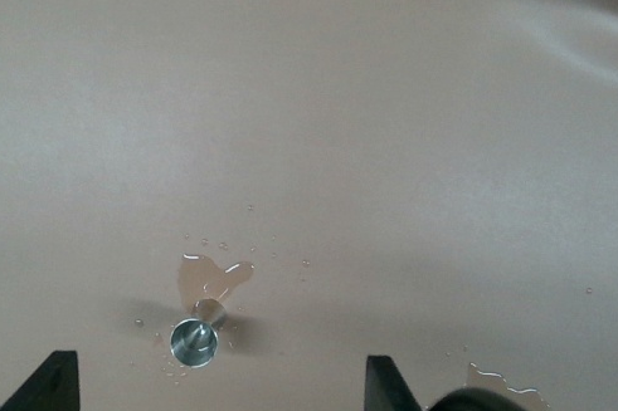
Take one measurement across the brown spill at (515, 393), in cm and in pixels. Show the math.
True span ≈ 10.9 cm
Edge pixels: (468, 373), (549, 408)
Span in the image = √((549 - 468)² + (408 - 373)²) = 88 px
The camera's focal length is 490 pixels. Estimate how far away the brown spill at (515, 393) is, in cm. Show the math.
Depth = focal length · true span / span in the image = 490 · 10.9 / 88 = 60.7 cm
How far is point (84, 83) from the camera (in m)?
0.603
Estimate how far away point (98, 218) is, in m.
0.602
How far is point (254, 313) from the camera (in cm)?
59.6
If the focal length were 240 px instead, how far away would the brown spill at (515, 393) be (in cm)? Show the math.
Depth = focal length · true span / span in the image = 240 · 10.9 / 88 = 29.7 cm
